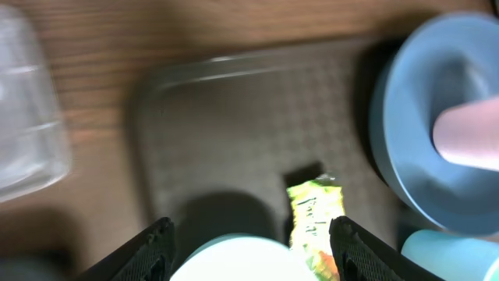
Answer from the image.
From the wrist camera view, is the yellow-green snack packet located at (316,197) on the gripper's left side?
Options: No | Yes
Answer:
No
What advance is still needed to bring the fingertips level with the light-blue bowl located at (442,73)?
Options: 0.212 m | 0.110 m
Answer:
0.212 m
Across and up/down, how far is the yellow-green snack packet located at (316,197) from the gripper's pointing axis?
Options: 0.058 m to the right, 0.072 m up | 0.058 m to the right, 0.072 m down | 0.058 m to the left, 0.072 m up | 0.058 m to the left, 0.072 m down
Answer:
0.058 m to the right, 0.072 m down
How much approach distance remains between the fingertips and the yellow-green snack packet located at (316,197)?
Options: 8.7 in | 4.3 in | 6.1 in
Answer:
4.3 in
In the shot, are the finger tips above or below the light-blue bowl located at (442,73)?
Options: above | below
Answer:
below
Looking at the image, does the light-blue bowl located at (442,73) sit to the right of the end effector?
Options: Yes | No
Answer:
Yes
